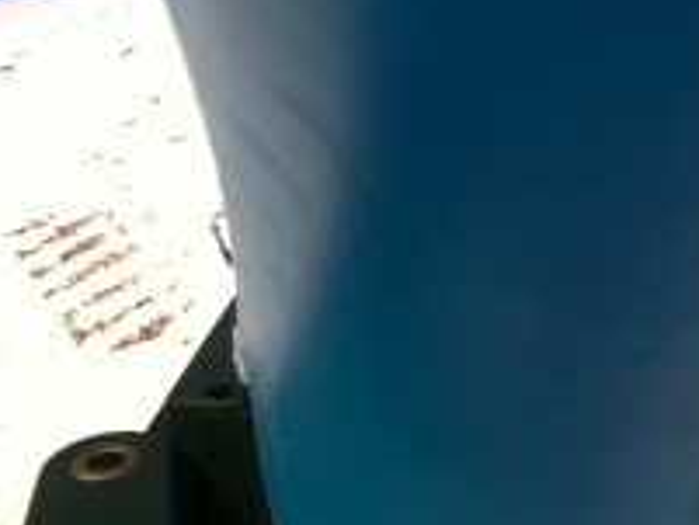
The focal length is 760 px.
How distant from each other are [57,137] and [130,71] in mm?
51

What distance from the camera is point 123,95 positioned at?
30.4cm

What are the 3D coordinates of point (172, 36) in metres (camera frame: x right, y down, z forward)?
(-0.076, -0.098, 0.341)

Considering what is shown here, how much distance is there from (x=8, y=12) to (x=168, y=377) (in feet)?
0.861

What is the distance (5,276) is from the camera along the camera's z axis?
227mm

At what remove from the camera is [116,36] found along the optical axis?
34.5 centimetres

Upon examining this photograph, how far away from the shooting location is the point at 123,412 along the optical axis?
0.606 feet

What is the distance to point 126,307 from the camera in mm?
212

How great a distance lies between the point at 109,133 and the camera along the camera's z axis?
28.2 centimetres

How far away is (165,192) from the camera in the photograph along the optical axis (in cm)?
25.2

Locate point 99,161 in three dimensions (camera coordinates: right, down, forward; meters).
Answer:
(-0.085, -0.034, 0.269)

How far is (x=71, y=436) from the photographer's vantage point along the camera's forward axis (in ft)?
0.593
